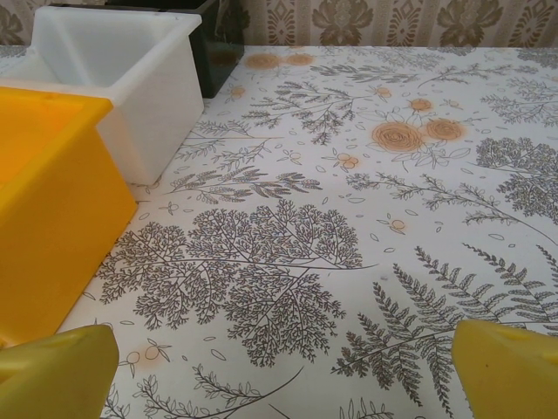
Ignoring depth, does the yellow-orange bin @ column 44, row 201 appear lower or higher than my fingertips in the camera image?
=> In the camera image, the yellow-orange bin @ column 44, row 201 appears higher than the fingertips.
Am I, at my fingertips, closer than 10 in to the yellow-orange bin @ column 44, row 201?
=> Yes.
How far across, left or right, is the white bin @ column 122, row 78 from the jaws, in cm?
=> My estimate is 9.2 cm left.
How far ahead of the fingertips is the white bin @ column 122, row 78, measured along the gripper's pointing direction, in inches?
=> About 5.5 in along the axis.
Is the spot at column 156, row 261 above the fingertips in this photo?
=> Yes.
